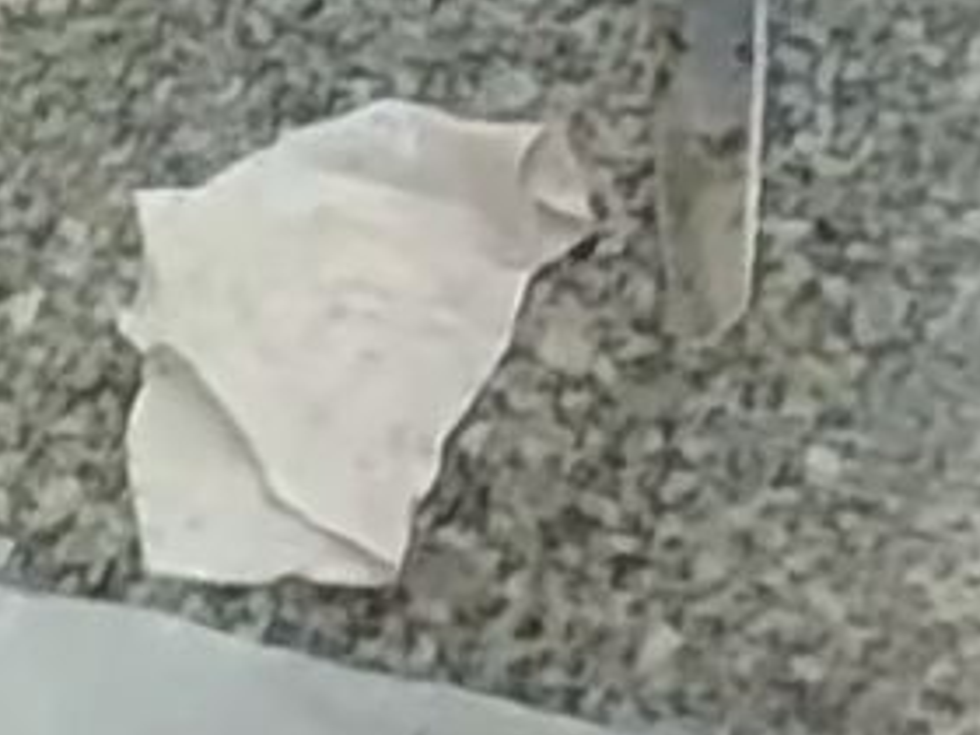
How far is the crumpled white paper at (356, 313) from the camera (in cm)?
44.1
